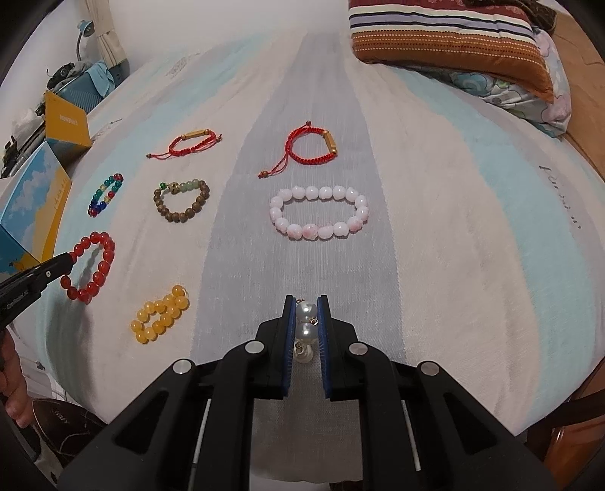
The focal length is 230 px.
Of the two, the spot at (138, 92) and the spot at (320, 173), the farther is the spot at (138, 92).
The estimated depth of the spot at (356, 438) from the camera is 104 millimetres.
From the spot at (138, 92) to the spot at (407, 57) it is 968 millimetres.
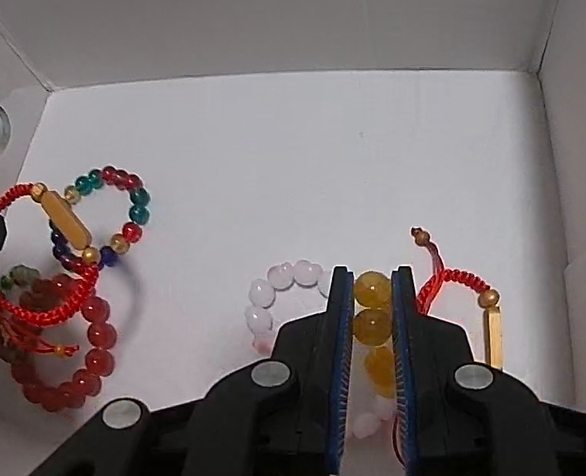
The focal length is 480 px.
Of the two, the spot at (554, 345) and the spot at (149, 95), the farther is the spot at (149, 95).
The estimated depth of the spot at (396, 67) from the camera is 243 millimetres.
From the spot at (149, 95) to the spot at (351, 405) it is 212 millimetres.
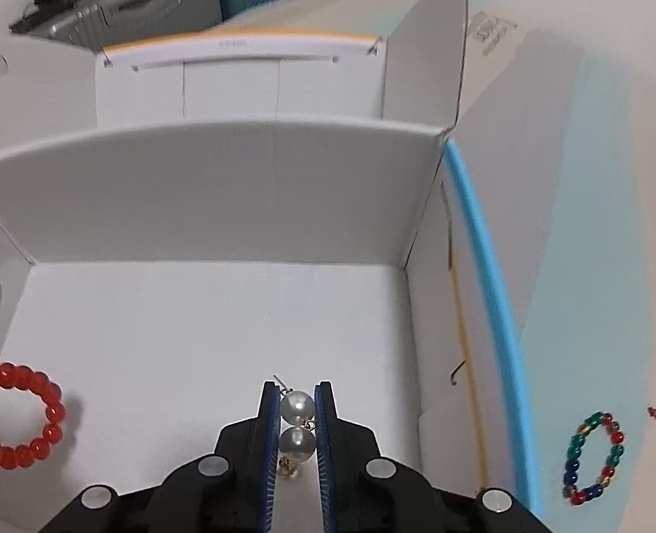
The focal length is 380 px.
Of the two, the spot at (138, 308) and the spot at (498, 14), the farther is the spot at (498, 14).
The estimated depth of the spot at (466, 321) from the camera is 155 millimetres.
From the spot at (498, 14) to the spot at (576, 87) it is 337 millimetres.
